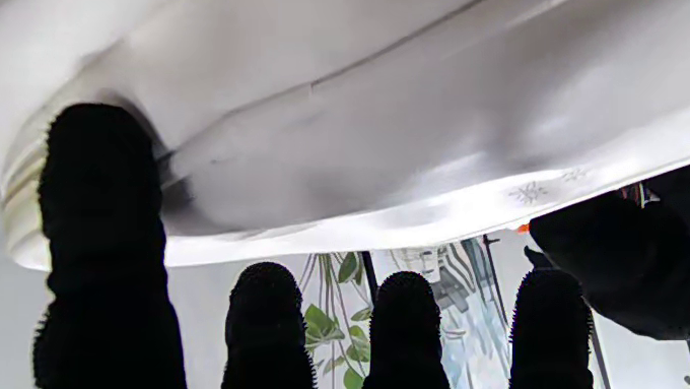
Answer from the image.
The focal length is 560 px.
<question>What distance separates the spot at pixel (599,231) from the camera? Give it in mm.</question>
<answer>227 millimetres</answer>
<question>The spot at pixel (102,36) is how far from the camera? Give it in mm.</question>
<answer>97 millimetres</answer>
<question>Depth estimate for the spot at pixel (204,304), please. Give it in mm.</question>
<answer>720 millimetres</answer>
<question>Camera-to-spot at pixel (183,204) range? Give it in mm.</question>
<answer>105 millimetres</answer>
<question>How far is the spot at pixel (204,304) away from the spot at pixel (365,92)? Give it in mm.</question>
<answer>680 millimetres</answer>
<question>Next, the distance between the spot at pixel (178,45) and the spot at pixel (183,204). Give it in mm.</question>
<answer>30 millimetres</answer>
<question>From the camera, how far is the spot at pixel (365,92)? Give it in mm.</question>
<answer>86 millimetres</answer>
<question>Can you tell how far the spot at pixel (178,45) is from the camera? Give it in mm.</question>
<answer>92 millimetres</answer>
